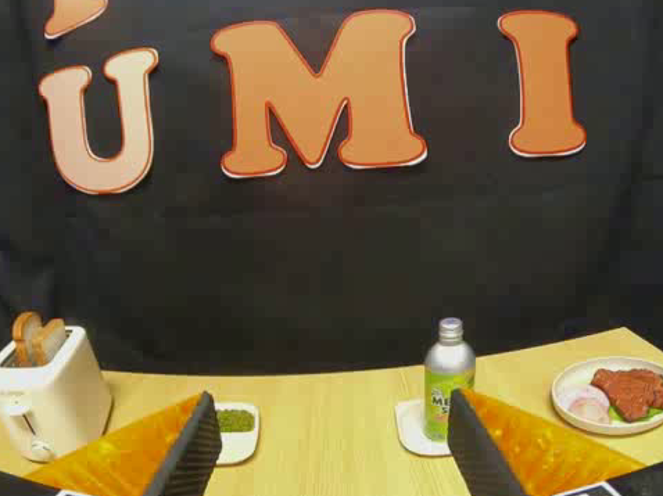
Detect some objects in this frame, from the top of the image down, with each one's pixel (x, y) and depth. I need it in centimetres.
- orange letter: [364, 69]; 70.6 cm
- orange letter: [63, 92]; 75.2 cm
- orange letter: [548, 126]; 71.0 cm
- bread slice: [45, 345]; 47.6 cm
- green bottle: [450, 365]; 45.4 cm
- small white square plate: [409, 414]; 55.0 cm
- small white square plate: [239, 446]; 49.2 cm

